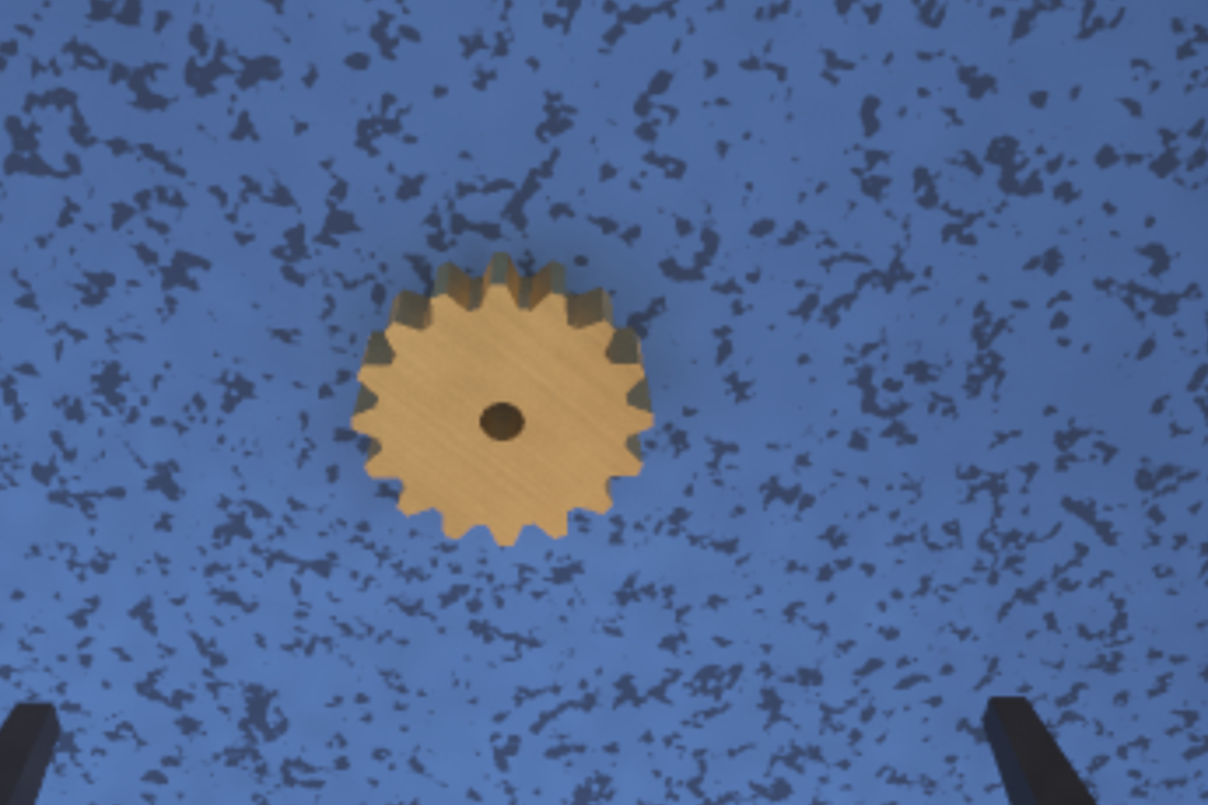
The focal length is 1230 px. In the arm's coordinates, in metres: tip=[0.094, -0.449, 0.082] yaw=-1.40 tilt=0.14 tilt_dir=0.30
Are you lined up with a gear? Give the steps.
Gear: pixel (523, 365)
Spot straight below the gripper: (530, 384)
Offset right in the image ≈ -0.001 m
Offset up in the image ≈ 0.003 m
Image right, in the arm's axes = (cos(yaw), sin(yaw)) = (cos(-1.40), sin(-1.40)) = (0.170, -0.985)
Image up, in the arm's axes = (-sin(yaw), cos(yaw)) = (0.985, 0.170)
Move = offset right × image right + offset up × image up = -0.001 × (0.170, -0.985) + 0.003 × (0.985, 0.170) = (0.003, 0.001) m
Target = tip + move = (0.094, -0.449) + (0.003, 0.001) = (0.097, -0.448) m
Distance to move = √(0.003² + 0.001²) = 0.003 m
Lined up (within 0.02 m)? 0.003 < 0.02, so yes
